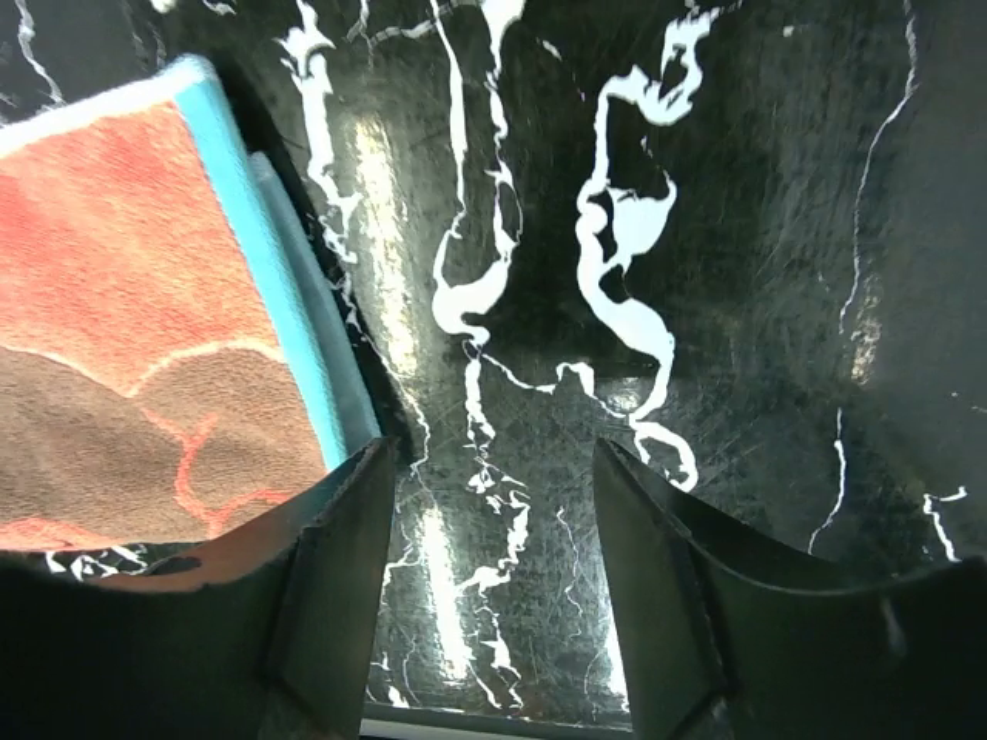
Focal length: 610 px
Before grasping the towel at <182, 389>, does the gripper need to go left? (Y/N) Y
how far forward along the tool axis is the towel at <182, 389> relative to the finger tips 3.1 centimeters forward.
